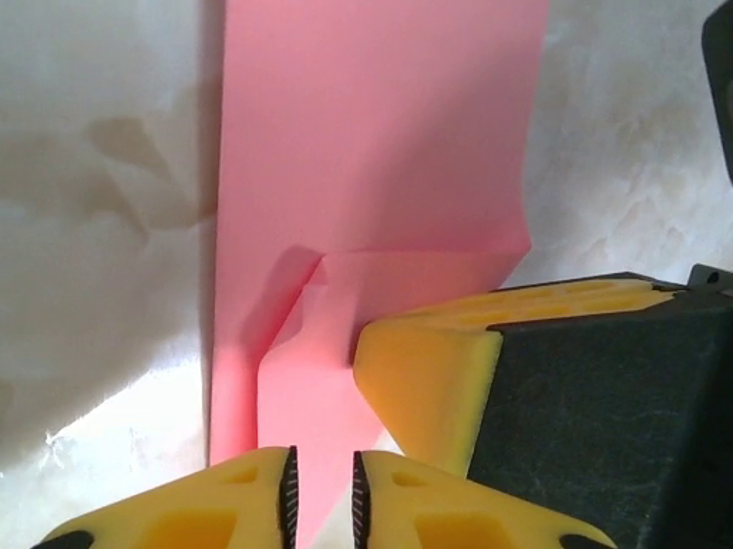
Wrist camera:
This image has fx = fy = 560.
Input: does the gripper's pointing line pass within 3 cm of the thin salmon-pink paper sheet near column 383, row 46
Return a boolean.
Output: False
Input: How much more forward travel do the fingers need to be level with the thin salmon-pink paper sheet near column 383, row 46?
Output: 6.1 cm
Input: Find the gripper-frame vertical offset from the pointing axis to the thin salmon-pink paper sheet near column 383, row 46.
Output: Up 6.3 cm
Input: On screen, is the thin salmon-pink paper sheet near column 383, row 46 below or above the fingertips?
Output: Above
